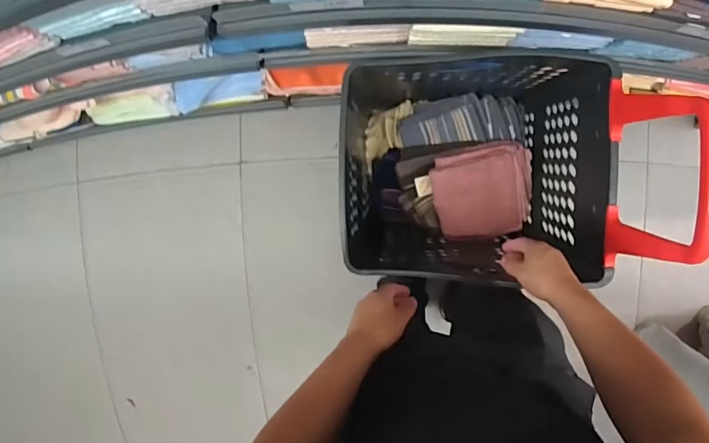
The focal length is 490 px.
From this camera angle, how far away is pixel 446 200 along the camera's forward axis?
1.03 m

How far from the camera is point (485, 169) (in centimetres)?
97.7

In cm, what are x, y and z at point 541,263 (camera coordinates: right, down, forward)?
(23.3, 5.1, 57.3)

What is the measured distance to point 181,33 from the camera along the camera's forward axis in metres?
0.68

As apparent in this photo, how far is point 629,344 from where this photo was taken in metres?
0.42

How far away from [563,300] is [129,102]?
3.885 feet

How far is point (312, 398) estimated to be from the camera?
46.9 cm

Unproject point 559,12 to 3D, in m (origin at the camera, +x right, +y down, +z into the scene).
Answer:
(0.289, -0.331, 0.647)

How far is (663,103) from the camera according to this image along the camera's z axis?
0.56m

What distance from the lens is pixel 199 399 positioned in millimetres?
1606

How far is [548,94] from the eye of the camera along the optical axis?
96.8cm

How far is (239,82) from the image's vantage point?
1161 mm

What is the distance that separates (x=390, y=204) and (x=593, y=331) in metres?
0.74

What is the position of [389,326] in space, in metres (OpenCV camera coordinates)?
(0.043, 0.130, 0.596)
